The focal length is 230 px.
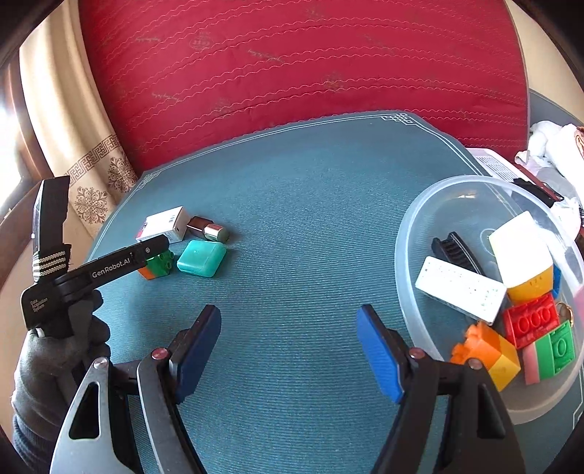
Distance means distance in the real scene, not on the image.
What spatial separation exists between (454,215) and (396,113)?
0.410 m

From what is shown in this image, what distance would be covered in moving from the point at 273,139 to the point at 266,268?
338 mm

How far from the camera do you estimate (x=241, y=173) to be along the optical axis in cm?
35.2

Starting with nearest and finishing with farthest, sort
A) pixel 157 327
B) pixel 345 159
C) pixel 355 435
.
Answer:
pixel 355 435, pixel 157 327, pixel 345 159

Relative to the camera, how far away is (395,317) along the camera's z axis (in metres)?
0.144

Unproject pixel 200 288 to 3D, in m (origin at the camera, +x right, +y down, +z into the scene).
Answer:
(-0.086, 0.038, 0.208)

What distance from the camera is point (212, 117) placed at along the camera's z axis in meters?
0.527

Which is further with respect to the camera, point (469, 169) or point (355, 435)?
point (469, 169)

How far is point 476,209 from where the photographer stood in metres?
0.159

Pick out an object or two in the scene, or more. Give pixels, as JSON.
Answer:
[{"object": "clear bowl", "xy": [412, 233]}]

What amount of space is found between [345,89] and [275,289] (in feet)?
1.869

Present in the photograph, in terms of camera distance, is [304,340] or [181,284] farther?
[181,284]

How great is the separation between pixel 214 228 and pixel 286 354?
0.155m

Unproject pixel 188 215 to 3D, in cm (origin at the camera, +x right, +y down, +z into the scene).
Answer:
(-13.8, -4.7, 29.1)

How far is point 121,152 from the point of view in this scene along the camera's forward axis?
1.657ft

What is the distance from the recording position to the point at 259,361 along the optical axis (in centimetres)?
14.8

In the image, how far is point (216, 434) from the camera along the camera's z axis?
113 millimetres

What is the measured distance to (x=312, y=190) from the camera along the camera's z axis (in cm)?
27.0
